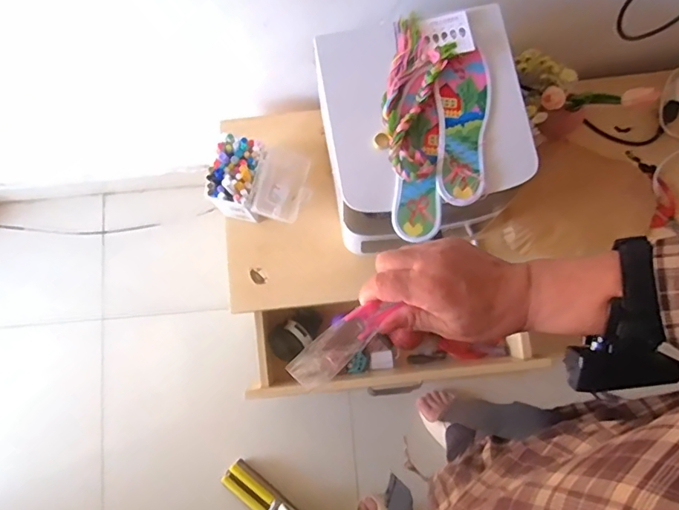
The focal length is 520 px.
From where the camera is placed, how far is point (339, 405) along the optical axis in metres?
1.277

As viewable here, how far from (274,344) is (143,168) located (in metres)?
0.624

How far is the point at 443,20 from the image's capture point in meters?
0.649

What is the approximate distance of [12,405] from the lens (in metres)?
1.382

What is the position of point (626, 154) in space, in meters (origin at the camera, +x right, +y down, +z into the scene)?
(0.496, -0.174, 0.893)

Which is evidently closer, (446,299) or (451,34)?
(446,299)

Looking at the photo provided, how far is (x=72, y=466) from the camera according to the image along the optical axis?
55.25 inches

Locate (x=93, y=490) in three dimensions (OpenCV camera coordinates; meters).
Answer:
(-0.672, 0.641, 1.408)

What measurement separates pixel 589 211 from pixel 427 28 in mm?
438

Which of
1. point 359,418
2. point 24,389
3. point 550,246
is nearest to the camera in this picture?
point 550,246

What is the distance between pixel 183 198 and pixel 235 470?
67.1cm

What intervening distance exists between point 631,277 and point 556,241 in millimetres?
555

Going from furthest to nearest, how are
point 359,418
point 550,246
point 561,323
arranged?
point 359,418 > point 550,246 > point 561,323

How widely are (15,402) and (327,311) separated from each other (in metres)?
0.986

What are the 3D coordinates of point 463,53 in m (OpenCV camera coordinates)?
(0.148, -0.242, 0.620)

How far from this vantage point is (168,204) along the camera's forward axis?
131.8 centimetres

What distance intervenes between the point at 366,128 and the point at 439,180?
0.109 metres

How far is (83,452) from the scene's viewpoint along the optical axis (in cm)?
141.8

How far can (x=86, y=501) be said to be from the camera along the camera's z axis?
139.1 centimetres

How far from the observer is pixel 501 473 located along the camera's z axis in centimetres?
34.4

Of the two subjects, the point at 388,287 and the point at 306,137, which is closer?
the point at 388,287

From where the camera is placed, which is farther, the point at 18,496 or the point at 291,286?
the point at 18,496

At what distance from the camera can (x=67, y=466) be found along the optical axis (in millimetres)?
1396
